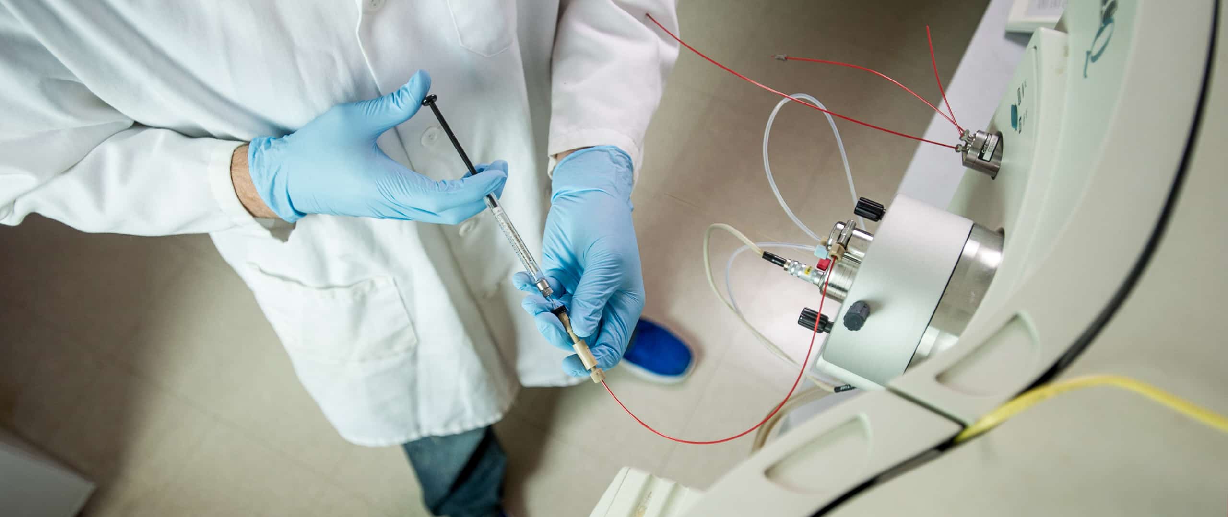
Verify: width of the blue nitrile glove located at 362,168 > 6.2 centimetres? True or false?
True
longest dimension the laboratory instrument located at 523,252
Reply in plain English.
Roughly 27.0 centimetres.
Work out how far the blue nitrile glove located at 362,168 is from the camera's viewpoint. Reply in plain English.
Estimated at 56.2 centimetres.
